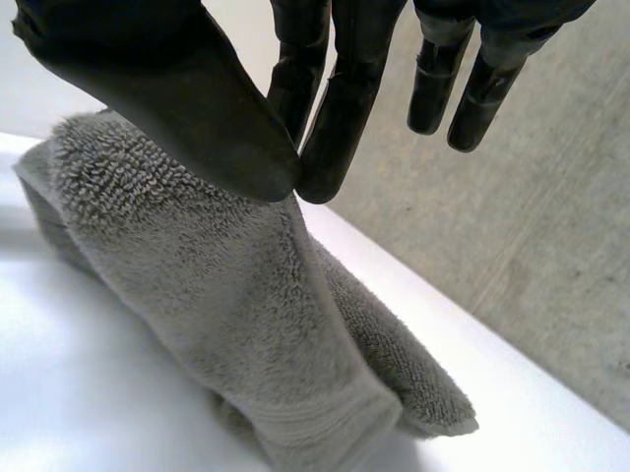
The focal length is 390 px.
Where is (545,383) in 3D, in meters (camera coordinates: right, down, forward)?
(0.340, 0.218, 0.557)

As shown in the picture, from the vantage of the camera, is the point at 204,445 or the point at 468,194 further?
the point at 468,194

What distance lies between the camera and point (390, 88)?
830 mm

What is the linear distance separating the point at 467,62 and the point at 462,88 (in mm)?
46

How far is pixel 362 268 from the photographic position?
2.249ft

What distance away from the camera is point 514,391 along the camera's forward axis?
1.652 feet

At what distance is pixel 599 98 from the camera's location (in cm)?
55.9

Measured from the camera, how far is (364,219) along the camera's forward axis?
2.833 feet

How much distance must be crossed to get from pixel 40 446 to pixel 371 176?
28.74 inches

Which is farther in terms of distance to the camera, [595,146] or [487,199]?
[487,199]

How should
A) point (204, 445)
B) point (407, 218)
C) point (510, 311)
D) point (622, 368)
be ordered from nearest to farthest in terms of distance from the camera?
1. point (204, 445)
2. point (622, 368)
3. point (510, 311)
4. point (407, 218)

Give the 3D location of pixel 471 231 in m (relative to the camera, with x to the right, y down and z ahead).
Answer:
(0.283, -0.002, 0.688)

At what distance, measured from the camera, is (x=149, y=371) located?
31.8 centimetres

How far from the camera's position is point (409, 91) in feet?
2.60

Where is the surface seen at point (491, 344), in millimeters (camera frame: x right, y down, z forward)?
(281, 175, 602)

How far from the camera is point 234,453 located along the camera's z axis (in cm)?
27.9

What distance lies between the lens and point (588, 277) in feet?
1.83

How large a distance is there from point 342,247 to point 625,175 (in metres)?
0.45

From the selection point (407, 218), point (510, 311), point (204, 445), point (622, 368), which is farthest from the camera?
point (407, 218)

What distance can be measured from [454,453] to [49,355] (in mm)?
368

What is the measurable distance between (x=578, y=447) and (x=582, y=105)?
468 mm

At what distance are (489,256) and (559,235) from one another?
11.1cm

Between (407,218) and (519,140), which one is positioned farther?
(407,218)
